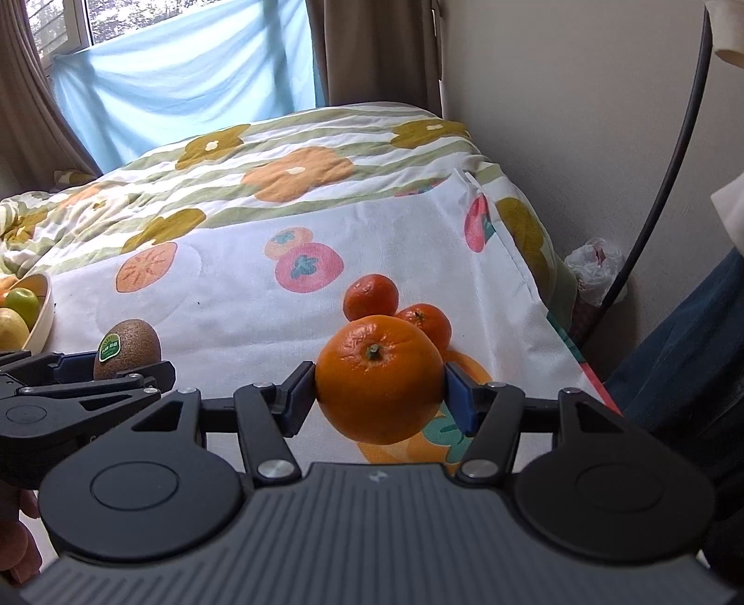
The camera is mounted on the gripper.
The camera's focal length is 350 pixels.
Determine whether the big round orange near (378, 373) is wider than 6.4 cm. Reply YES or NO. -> NO
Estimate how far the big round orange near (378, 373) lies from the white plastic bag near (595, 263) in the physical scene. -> Best guess: 71.1 cm.
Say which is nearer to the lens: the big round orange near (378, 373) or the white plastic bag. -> The big round orange.
